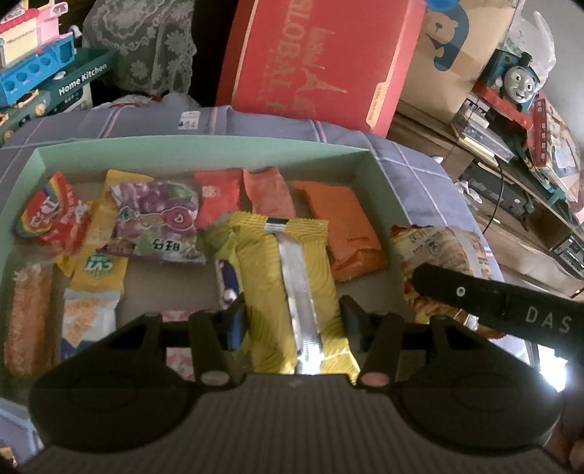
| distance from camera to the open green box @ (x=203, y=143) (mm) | 244 |
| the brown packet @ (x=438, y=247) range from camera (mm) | 151 |
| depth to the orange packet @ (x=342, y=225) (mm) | 261 |
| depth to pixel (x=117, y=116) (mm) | 311 |
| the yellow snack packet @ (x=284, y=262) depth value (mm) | 137 |
